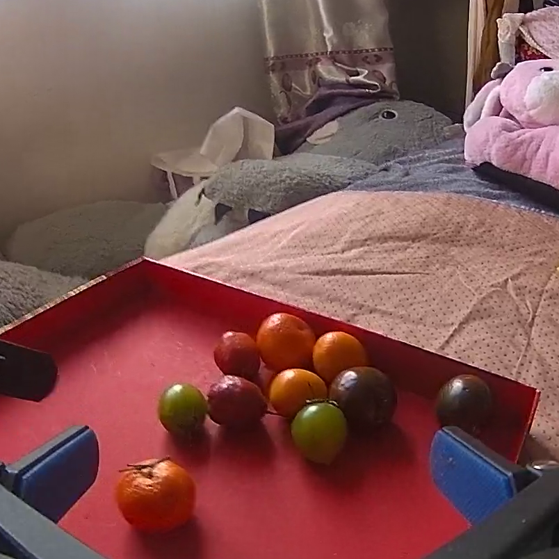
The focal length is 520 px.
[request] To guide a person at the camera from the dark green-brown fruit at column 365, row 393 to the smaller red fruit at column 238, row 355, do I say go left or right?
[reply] left
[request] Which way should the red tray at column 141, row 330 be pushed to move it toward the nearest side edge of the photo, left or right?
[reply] left
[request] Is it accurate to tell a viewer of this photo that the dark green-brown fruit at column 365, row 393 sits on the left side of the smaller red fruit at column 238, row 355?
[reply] no
